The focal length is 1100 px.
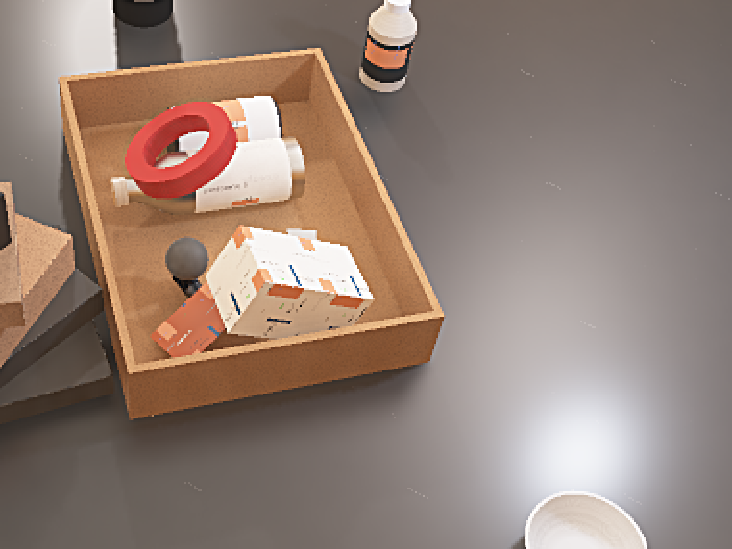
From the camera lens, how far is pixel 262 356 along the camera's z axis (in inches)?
39.31

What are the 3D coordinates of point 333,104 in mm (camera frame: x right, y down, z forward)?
(-37, -191, 1236)

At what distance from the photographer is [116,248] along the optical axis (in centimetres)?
113.2

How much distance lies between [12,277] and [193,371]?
180mm

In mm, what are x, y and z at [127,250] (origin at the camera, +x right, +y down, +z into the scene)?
(-248, -25, 1133)

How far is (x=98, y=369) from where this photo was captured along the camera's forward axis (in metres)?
1.003

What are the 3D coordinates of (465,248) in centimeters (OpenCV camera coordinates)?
(10.8, -2.8, 120.9)

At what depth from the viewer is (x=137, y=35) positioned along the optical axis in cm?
135.9

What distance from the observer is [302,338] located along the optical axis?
1.004 meters

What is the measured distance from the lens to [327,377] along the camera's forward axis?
1.063 metres

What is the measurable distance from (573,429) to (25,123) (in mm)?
686

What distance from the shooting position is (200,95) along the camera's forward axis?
1259 mm

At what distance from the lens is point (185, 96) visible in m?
1.254

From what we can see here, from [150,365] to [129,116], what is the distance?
1.303 ft

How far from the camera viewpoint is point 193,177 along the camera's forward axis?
1.074 metres
